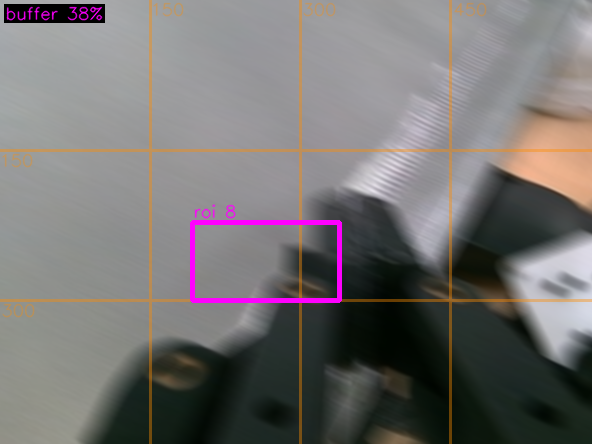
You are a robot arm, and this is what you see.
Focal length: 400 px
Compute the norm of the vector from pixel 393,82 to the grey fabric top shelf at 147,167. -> 0.10 m
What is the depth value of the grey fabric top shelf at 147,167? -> 0.13 m
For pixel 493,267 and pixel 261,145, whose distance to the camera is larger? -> Pixel 493,267
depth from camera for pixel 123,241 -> 0.12 m
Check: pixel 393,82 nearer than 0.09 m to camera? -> No
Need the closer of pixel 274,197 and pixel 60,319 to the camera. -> Pixel 60,319
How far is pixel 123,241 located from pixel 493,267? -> 0.26 m
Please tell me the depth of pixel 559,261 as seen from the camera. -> 0.15 m
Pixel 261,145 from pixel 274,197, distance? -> 0.02 m
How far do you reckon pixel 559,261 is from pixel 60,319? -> 0.17 m
